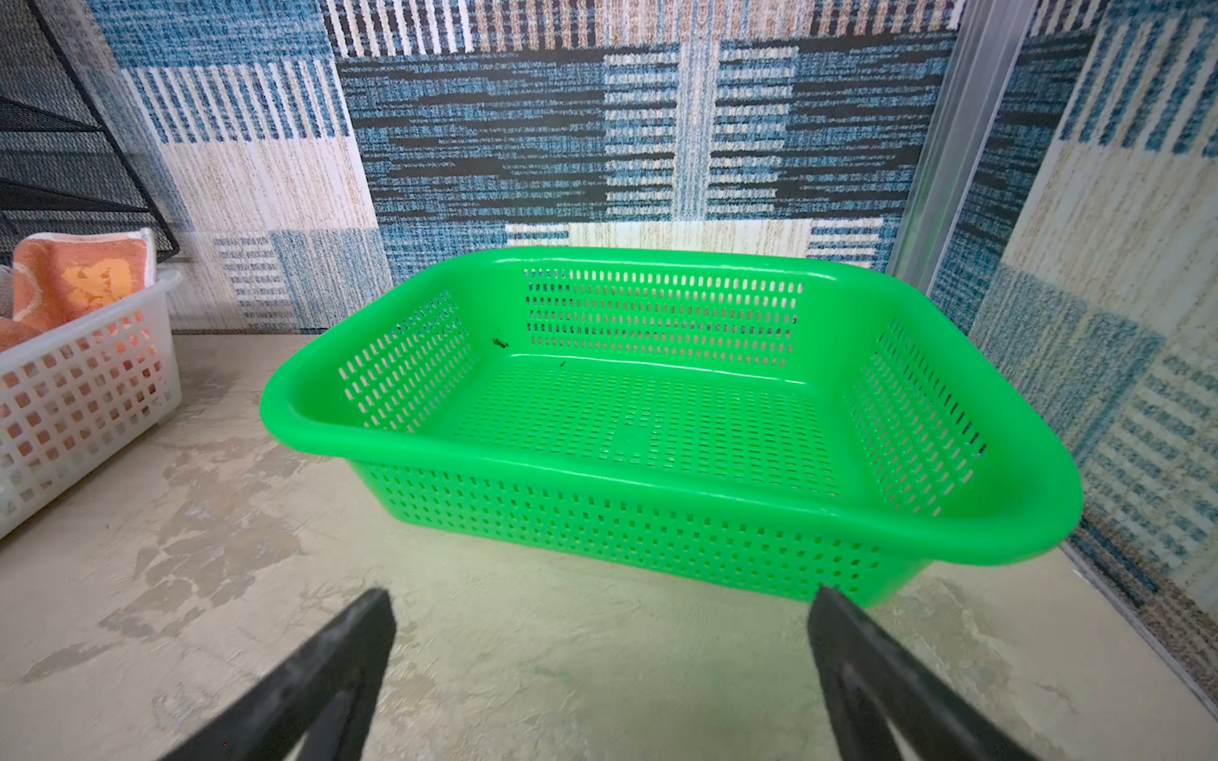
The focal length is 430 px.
At full length, the green basket measures close to 14 in.
Looking through the camera, the green basket is about 8 in away.
